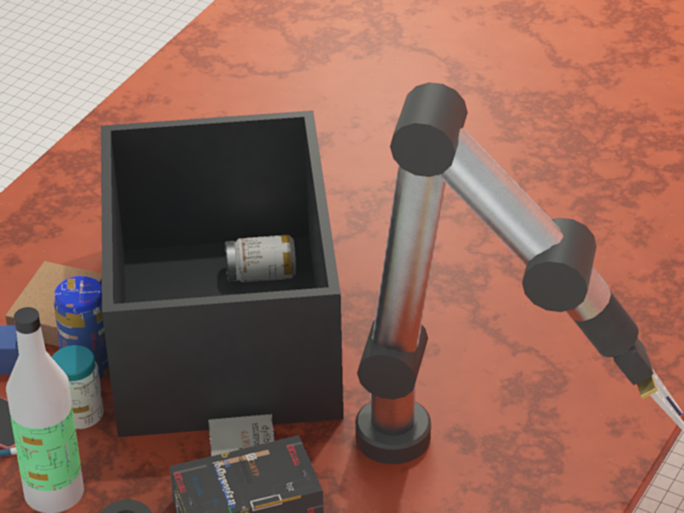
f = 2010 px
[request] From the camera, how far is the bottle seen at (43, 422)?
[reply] 2.45 meters.
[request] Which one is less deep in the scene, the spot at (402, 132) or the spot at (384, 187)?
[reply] The spot at (402, 132).
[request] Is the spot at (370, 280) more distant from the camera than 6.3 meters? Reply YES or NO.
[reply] NO.
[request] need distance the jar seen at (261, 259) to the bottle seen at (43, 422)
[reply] 0.51 meters.
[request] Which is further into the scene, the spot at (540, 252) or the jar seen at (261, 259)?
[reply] The jar seen at (261, 259).
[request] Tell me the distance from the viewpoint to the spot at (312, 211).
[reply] 2.81 meters.
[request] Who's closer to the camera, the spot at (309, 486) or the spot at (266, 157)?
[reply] The spot at (309, 486).
